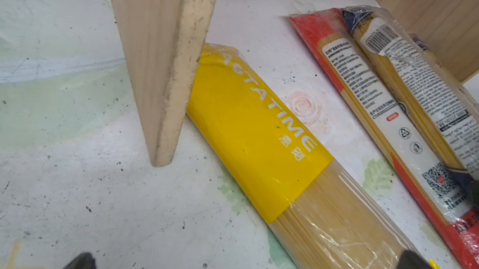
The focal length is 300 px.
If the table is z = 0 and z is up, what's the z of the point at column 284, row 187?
3.1 cm.
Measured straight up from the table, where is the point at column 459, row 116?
5.9 cm.
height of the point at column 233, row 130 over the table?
2.9 cm.
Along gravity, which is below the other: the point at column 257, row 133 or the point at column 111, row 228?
The point at column 111, row 228.
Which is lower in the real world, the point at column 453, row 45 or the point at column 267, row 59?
The point at column 267, row 59.
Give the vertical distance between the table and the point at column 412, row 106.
4.1 cm.
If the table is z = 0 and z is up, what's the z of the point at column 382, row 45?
5.1 cm.
